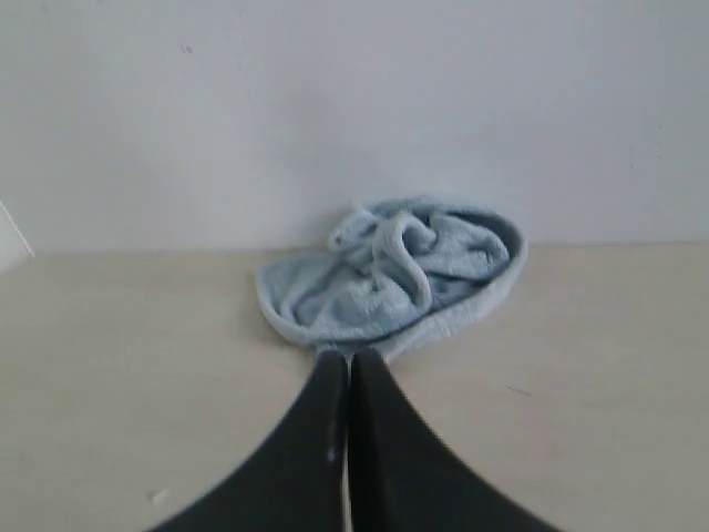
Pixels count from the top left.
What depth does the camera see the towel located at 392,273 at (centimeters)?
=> Approximately 60.8 cm.
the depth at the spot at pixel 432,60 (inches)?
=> It's about 23.1 in away.
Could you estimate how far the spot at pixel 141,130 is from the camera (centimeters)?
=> Roughly 77.7 cm from the viewpoint.
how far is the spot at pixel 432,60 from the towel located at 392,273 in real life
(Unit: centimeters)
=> Somewhere around 23.3 cm.
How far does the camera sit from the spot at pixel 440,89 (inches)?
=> Somewhere near 23.6 in.
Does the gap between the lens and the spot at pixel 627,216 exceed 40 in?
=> No
